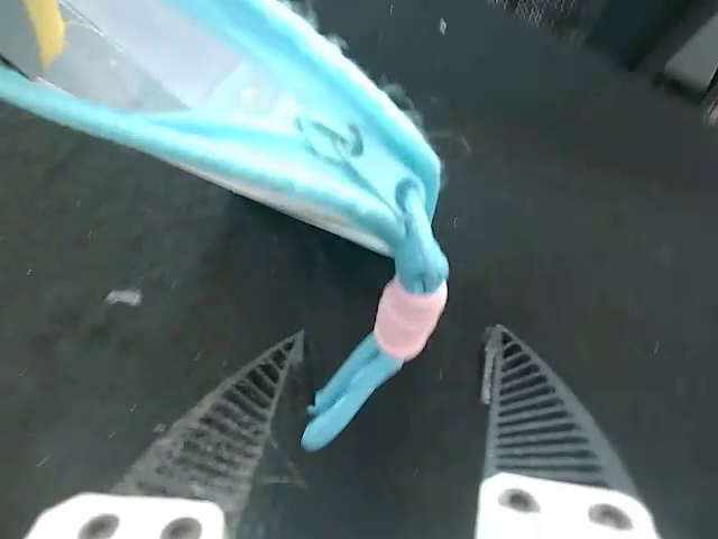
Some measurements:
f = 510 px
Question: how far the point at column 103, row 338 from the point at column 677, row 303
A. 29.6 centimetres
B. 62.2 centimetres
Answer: A. 29.6 centimetres

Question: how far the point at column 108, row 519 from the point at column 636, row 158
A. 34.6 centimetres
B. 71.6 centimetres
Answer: A. 34.6 centimetres

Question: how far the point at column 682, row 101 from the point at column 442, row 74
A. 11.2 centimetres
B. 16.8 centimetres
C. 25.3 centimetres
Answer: B. 16.8 centimetres

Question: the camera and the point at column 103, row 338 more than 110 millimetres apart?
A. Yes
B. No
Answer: A. Yes

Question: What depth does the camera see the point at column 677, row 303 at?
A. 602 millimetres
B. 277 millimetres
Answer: B. 277 millimetres

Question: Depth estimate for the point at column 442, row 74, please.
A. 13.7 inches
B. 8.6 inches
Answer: A. 13.7 inches

